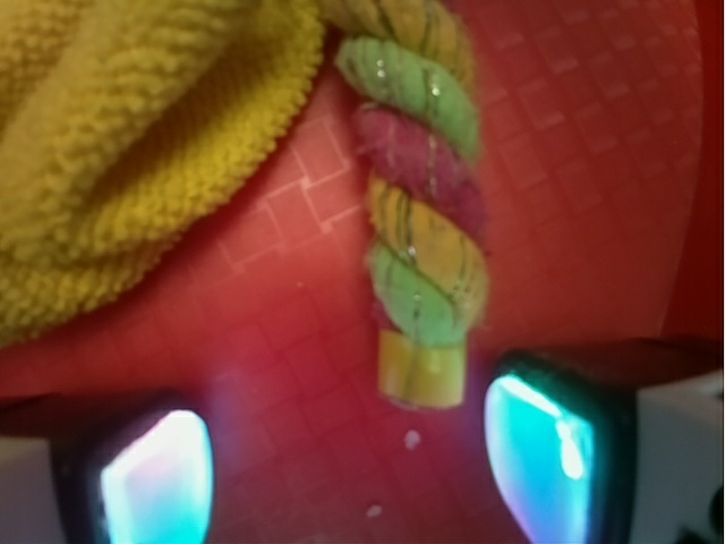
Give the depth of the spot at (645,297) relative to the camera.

6.8 cm

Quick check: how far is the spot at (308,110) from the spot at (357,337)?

4.0 cm

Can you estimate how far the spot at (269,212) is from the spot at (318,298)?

1.7 cm

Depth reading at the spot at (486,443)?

6.7 cm

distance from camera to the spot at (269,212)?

6.3 cm

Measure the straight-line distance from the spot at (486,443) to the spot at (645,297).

4.2 cm

